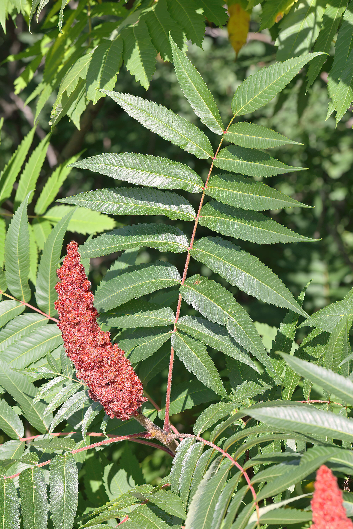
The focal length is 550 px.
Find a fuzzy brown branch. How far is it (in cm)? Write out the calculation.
Location: (156, 431)
Edges: (137, 415), (175, 449)
Size in the image = sqrt((175 - 137)**2 + (449 - 415)**2) = 51 px
Real size ~ 4.4 cm
Distance from the camera = focal length * real size / size in the image = 550 * 4.4 / 51 = 47.5 cm
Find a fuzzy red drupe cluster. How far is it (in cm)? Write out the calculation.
Location: (93, 344)
Edges: (67, 244), (125, 419)
Size in the image = sqrt((125 - 67)**2 + (419 - 244)**2) = 184 px
Real size ~ 14.4 cm
Distance from the camera = focal length * real size / size in the image = 550 * 14.4 / 184 = 43.0 cm
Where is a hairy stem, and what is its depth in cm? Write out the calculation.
Location: (180, 297)
Edges: (163, 428), (231, 121)
Size in the image = sqrt((231 - 163)**2 + (428 - 121)**2) = 314 px
Real size ~ 27.3 cm
Distance from the camera = focal length * real size / size in the image = 550 * 27.3 / 314 = 47.8 cm
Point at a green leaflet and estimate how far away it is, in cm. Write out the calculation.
Location: (134, 202)
Edges: (59, 199), (192, 207)
Size in the image = sqrt((192 - 59)**2 + (207 - 199)**2) = 133 px
Real size ~ 11.2 cm
Distance from the camera = focal length * real size / size in the image = 550 * 11.2 / 133 = 46.3 cm
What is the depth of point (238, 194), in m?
0.445
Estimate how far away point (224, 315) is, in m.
0.434
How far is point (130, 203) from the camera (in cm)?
45.8
